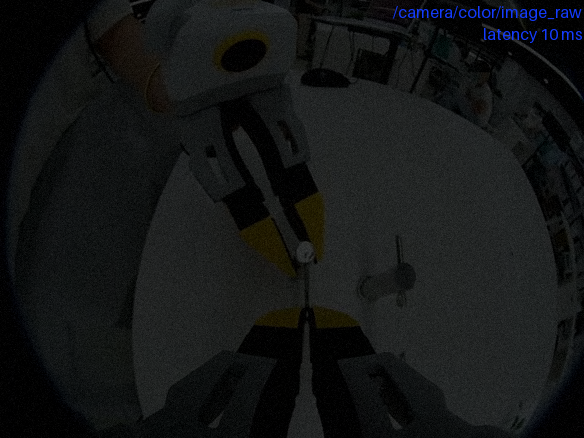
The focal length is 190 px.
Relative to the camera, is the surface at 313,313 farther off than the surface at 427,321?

No

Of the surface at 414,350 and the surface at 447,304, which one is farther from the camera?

The surface at 447,304

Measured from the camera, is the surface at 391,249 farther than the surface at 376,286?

Yes

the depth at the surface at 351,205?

21.0 cm

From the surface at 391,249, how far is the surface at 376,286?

6.6 cm

